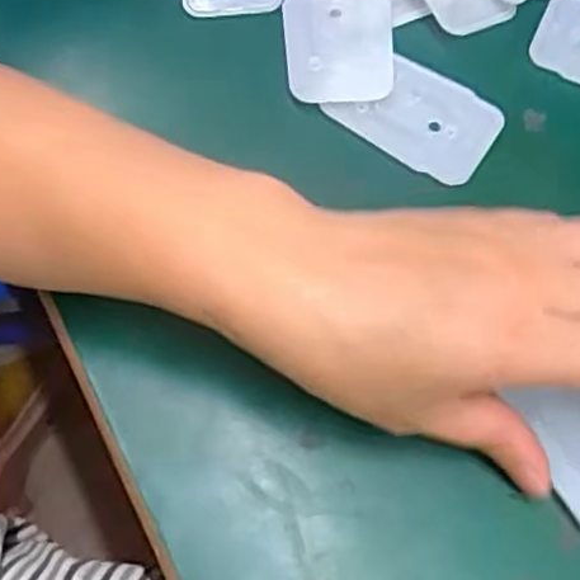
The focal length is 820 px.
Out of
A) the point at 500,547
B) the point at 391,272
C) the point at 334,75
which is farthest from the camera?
the point at 334,75

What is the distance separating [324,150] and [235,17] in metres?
0.074

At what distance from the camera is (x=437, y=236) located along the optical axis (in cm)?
25.2

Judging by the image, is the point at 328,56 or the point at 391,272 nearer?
the point at 391,272

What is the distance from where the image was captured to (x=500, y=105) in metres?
0.335

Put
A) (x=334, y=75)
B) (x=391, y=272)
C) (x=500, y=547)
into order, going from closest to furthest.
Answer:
1. (x=391, y=272)
2. (x=500, y=547)
3. (x=334, y=75)

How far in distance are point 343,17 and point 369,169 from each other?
0.230ft

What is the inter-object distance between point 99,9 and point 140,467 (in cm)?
20.4

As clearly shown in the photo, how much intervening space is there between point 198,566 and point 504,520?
0.100 metres

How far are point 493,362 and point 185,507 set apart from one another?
11.2 centimetres

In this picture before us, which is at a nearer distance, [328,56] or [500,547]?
[500,547]

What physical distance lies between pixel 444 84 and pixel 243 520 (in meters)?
0.191

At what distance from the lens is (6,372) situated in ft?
3.592

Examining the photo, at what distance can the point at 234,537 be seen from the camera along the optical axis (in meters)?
0.270

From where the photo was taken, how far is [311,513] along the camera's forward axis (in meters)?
0.274

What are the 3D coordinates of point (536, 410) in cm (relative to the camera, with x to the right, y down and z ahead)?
(8.2, 4.0, 27.8)

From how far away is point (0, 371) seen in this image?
1.092 m

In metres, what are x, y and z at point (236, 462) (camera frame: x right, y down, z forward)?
(-0.018, 0.058, 0.280)

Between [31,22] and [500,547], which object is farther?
[31,22]

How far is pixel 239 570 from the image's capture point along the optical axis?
26.6 centimetres

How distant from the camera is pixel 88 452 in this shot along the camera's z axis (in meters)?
1.027

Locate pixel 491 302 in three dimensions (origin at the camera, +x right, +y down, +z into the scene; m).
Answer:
(0.056, 0.003, 0.232)

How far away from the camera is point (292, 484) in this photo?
0.911ft
